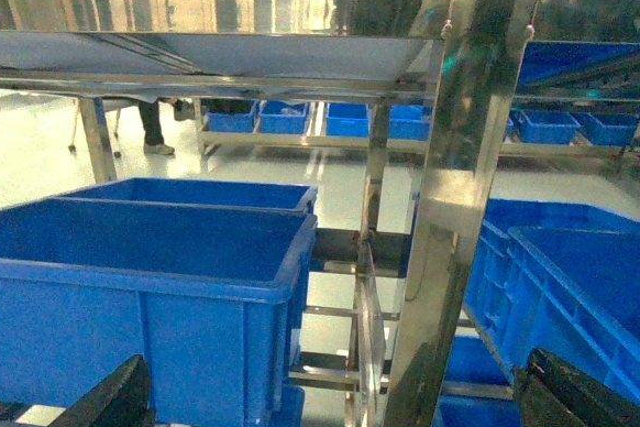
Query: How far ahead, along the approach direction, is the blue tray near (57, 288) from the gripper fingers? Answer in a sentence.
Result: Ignoring sideways offset, the blue tray near (57, 288) is ahead of the fingertips along the gripper's axis by 282 millimetres.
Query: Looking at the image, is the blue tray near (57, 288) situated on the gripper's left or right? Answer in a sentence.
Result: To grasp the blue tray near (57, 288), the jaws have to slide left.
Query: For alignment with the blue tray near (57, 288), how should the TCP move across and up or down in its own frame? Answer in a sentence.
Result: The sideways and vertical offset from the gripper's axis to the blue tray near (57, 288) is 236 millimetres to the left and 159 millimetres down.
